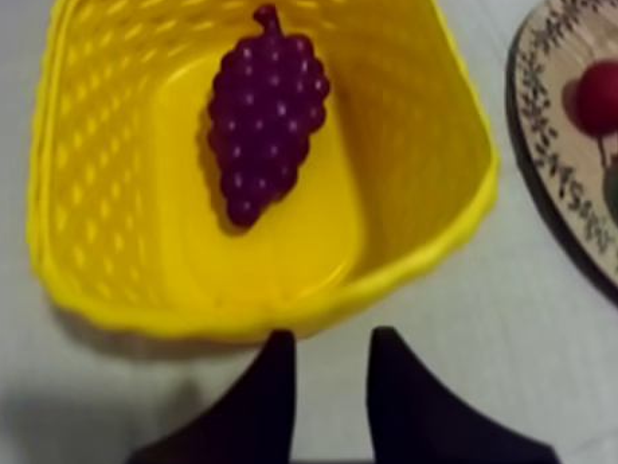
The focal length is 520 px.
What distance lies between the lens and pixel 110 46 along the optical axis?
11.12 inches

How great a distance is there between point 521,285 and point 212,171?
199mm

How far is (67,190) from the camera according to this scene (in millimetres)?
226

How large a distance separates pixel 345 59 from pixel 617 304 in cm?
23.6

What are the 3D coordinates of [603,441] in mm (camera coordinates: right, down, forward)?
(173, 123, 251)

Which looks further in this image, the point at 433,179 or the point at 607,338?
the point at 607,338

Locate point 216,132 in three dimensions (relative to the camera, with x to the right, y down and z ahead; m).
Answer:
(-0.050, -0.055, 0.279)

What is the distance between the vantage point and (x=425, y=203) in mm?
247

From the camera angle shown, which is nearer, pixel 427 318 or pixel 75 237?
pixel 75 237

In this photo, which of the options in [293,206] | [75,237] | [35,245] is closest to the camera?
[35,245]

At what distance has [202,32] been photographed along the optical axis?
13.00 inches

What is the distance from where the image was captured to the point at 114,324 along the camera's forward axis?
0.174 meters

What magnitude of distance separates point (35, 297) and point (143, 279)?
0.083 meters

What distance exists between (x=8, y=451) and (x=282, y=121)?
10.16 inches

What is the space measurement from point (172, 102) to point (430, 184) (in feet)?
0.609

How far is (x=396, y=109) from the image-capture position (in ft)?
0.923

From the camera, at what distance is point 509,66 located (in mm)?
343

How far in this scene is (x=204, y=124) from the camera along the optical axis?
0.328m

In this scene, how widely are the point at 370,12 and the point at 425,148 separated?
102mm

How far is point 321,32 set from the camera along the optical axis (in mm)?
336

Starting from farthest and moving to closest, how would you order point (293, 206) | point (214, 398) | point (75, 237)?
point (293, 206)
point (214, 398)
point (75, 237)

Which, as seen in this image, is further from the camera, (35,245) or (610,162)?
(610,162)

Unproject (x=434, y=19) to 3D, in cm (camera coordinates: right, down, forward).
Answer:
(5.8, -9.8, 22.1)
